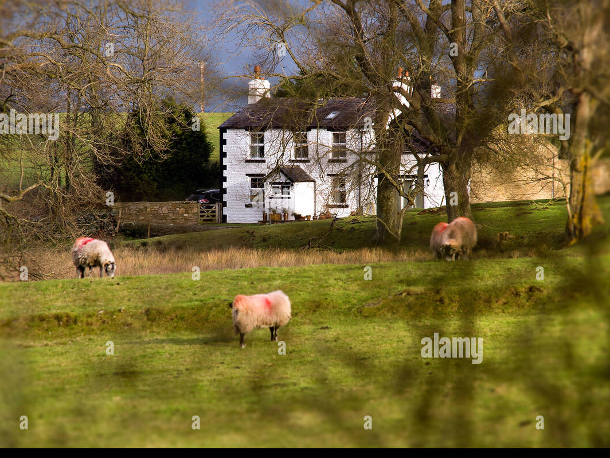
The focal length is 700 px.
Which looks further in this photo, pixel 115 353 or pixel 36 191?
pixel 36 191

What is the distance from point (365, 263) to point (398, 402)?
31.8 ft

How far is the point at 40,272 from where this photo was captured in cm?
1460

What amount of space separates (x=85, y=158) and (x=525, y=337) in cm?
2047

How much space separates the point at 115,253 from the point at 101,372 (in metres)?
16.0

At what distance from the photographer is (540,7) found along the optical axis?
406cm

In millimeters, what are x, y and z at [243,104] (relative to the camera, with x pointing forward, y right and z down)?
(21499, -1885, -3847)

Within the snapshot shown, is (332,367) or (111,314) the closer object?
(332,367)

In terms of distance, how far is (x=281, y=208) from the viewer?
42.1m

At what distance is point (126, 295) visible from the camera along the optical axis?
437 inches

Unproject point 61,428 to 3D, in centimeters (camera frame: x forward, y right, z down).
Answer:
(412, -145, 119)

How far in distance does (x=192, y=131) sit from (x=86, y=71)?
3011 cm

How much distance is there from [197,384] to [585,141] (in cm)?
405

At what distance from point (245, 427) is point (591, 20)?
293cm

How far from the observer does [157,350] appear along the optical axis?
27.1 ft

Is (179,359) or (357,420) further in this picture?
(179,359)

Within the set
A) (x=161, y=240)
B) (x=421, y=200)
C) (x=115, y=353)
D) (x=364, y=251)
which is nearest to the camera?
(x=115, y=353)

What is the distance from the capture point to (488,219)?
65.8ft

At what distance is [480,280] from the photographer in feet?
26.7

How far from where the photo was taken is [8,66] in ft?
21.8

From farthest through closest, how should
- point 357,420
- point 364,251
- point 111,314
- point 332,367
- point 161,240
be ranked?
point 161,240 → point 364,251 → point 111,314 → point 332,367 → point 357,420

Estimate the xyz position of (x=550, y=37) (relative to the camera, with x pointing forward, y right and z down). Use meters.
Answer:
(4.11, 1.43, -1.12)

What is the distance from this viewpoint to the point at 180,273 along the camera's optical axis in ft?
42.7
